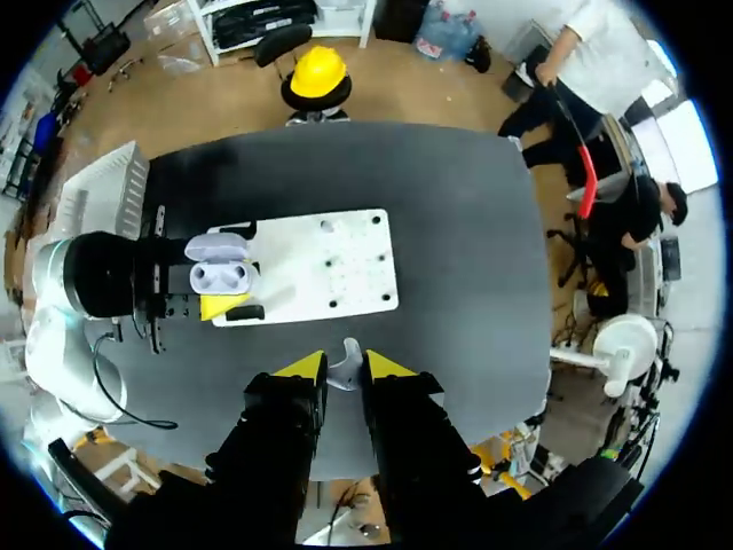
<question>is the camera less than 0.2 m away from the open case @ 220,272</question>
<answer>yes</answer>
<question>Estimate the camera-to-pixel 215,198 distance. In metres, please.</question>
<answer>Pixel 215,198 sits about 0.363 m away.</answer>
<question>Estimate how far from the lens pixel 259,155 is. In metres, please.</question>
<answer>Estimated at 0.377 m.</answer>
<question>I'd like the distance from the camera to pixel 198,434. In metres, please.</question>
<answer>About 0.314 m from the camera.</answer>
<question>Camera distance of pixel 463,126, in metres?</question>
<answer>That's 1.280 m.</answer>
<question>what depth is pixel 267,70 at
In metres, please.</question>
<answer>Pixel 267,70 sits about 1.205 m away.</answer>
